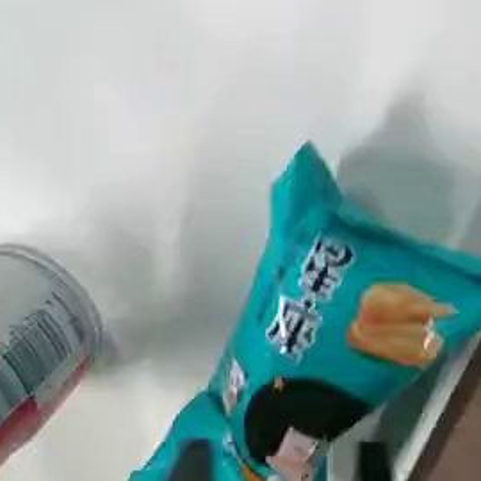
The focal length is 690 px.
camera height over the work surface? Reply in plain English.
It's 0.16 meters up.
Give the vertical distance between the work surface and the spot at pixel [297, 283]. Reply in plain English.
Its height is 0.04 meters.
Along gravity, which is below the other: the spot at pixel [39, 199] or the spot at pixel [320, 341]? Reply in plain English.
The spot at pixel [39, 199] is lower.
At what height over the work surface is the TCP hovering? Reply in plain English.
The tips are 0.05 meters up.
